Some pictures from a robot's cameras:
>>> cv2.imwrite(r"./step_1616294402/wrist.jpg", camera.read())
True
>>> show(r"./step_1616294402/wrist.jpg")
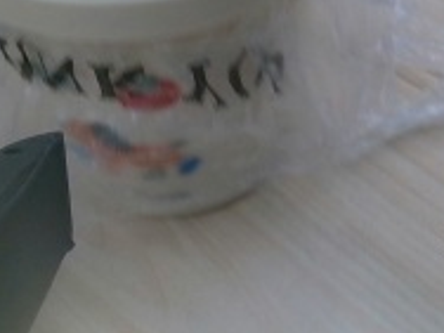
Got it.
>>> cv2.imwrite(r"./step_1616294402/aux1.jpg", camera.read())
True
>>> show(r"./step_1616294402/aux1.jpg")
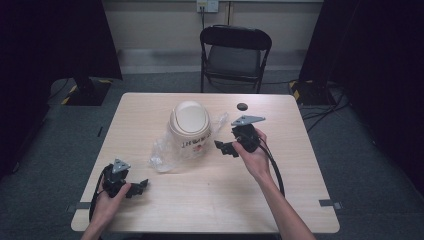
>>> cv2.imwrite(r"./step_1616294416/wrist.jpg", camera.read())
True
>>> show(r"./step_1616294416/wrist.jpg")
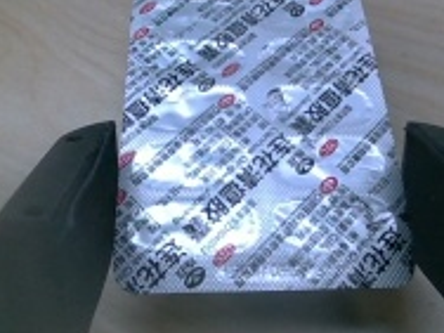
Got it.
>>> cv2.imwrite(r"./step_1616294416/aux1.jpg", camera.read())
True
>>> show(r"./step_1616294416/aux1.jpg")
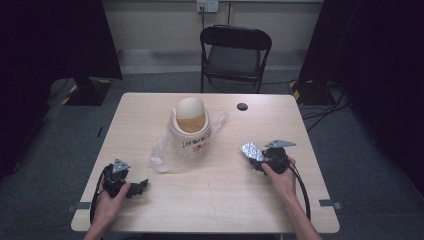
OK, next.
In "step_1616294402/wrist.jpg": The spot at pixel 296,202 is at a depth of 24.4 centimetres.
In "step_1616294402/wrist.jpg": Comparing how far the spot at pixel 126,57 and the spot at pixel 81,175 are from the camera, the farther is the spot at pixel 81,175.
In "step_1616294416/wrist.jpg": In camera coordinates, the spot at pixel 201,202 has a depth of 8.4 centimetres.
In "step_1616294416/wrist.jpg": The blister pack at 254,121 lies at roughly 9.0 centimetres from the camera.
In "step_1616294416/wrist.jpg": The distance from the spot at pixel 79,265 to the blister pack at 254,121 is 3.7 centimetres.
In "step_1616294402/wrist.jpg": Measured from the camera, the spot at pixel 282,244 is 23.3 centimetres away.
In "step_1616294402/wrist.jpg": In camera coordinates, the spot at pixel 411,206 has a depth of 24.0 centimetres.
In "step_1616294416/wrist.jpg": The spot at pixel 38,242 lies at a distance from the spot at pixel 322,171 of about 4.6 centimetres.
